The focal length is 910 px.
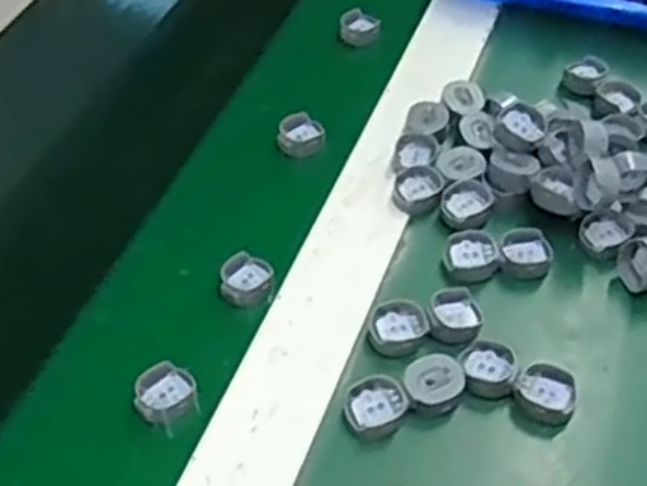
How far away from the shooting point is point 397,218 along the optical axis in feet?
1.691

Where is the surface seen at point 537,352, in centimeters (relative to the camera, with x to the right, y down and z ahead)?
(10.8, 5.5, 45.9)

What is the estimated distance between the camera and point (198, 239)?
0.548 metres

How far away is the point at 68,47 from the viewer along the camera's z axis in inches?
46.45

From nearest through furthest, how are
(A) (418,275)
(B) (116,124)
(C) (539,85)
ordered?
1. (A) (418,275)
2. (C) (539,85)
3. (B) (116,124)

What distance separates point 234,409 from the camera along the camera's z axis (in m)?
0.436

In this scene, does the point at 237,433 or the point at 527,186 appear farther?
the point at 527,186

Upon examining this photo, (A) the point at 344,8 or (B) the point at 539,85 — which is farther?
(A) the point at 344,8

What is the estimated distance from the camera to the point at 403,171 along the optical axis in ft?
1.745

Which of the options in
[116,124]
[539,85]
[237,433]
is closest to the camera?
[237,433]

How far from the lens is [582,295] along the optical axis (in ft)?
1.599

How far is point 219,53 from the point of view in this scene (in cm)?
143.9

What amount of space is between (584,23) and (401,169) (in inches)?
8.36

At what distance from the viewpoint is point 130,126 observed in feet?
4.166

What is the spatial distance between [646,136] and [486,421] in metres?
0.226

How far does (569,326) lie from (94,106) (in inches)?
34.57

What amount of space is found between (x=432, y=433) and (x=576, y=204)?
0.152 meters

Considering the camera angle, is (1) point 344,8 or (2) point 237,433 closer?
(2) point 237,433

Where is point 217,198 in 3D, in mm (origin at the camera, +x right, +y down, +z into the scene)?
(-65, -27, 562)

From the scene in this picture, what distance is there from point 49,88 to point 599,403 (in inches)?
34.68

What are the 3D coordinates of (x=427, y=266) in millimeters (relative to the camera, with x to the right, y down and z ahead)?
(56, 13, 489)

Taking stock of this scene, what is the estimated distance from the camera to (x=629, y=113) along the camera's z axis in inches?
22.18

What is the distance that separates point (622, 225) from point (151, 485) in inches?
11.31
